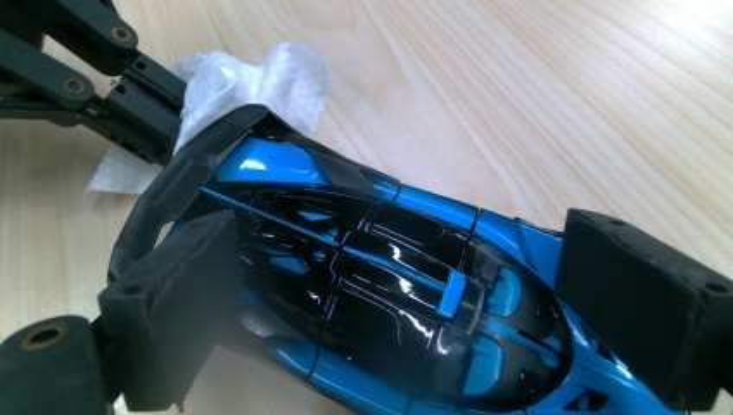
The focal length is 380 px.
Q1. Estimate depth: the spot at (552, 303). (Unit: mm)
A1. The camera is separated from the spot at (552, 303) by 96 mm.

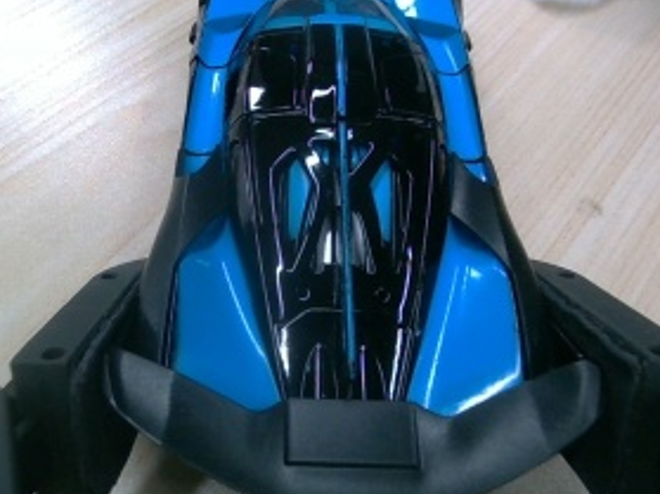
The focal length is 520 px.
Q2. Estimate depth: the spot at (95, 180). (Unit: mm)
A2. The camera is separated from the spot at (95, 180) by 124 mm.

